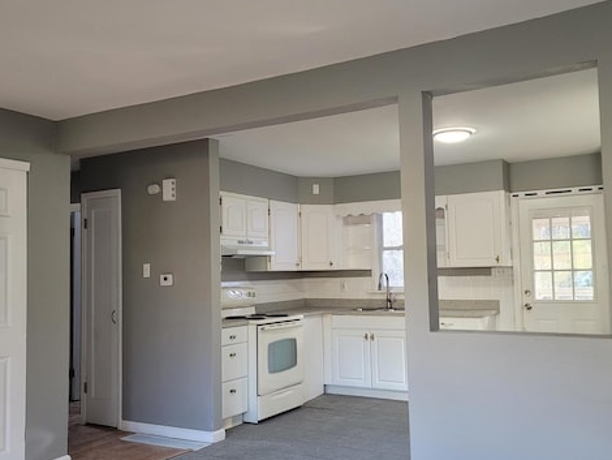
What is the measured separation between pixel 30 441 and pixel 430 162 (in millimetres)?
3069

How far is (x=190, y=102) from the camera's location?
3.48m

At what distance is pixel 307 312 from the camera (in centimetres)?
614

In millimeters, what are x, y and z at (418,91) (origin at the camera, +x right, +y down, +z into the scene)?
(534, -654, 2764)

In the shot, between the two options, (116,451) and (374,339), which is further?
(374,339)

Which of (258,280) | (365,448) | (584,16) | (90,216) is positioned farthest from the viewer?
(258,280)

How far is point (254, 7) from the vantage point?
2355 mm

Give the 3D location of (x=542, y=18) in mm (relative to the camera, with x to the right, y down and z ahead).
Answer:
(1013, -903, 2499)

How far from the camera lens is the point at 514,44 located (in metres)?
2.56

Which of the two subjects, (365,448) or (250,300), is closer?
(365,448)

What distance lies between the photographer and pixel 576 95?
146 inches

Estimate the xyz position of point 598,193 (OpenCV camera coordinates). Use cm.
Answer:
(284, -35, 563)

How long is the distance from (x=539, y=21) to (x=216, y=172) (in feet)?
9.33

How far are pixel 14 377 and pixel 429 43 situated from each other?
3152mm

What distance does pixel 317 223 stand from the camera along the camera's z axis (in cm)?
657

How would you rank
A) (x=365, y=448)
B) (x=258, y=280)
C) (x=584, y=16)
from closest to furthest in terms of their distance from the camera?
(x=584, y=16)
(x=365, y=448)
(x=258, y=280)

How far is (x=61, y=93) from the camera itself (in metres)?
3.44

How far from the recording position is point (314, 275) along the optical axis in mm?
6984

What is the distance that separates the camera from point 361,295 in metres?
6.71

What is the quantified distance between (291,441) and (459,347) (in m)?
2.29

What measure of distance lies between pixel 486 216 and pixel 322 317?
197cm

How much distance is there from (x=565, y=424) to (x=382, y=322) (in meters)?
3.48
